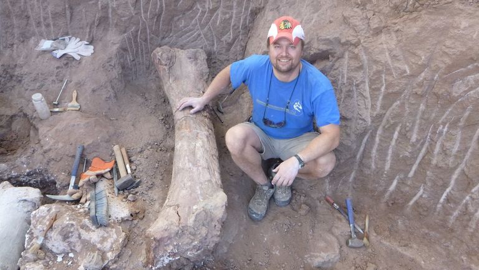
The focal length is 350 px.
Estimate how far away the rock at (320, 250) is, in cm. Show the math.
Opposite edges: (322, 231), (322, 268)
Real size across the view ≈ 28.0 cm
Apparent size = 268 - 231 = 37 px
Depth = focal length × real size / apparent size = 350 × 28.0 / 37 = 264.9 cm
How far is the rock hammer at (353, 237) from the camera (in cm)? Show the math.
Opposite edges: (345, 199), (360, 247)
Real size across the view ≈ 39.3 cm
Apparent size = √((360 - 345)² + (247 - 199)²) = 50 px
Depth = focal length × real size / apparent size = 350 × 39.3 / 50 = 275.1 cm
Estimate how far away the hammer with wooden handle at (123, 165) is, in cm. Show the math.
Opposite edges: (119, 145), (121, 190)
Real size across the view ≈ 35.8 cm
Apparent size = √((121 - 119)² + (190 - 145)²) = 45 px
Depth = focal length × real size / apparent size = 350 × 35.8 / 45 = 278.4 cm
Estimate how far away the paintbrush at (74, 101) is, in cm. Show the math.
Opposite edges: (74, 90), (74, 110)
Real size across the view ≈ 18.9 cm
Apparent size = 110 - 90 = 20 px
Depth = focal length × real size / apparent size = 350 × 18.9 / 20 = 330.7 cm
